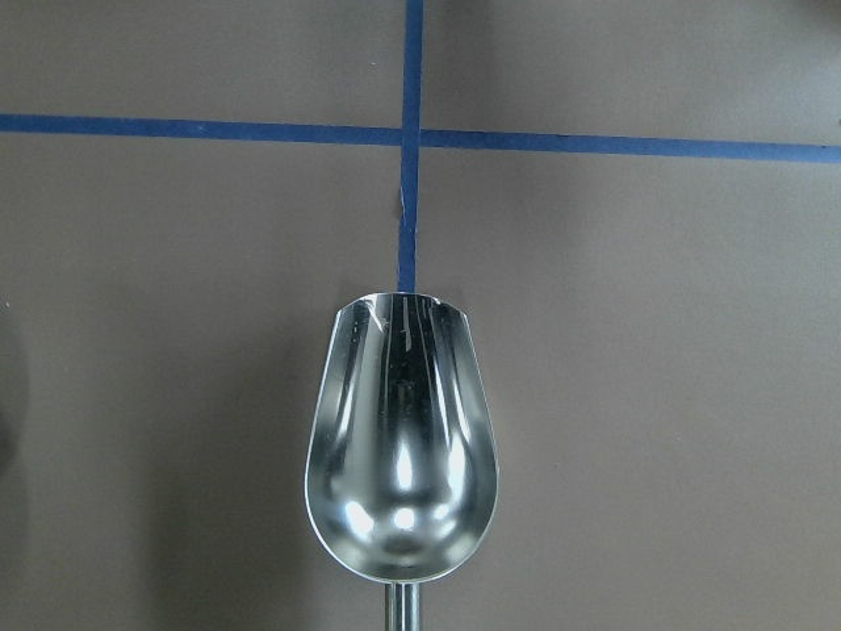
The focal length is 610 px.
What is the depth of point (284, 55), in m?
0.345
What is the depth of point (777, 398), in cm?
35.5
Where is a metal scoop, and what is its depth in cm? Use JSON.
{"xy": [401, 463], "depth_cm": 31.5}
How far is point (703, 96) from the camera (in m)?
0.357
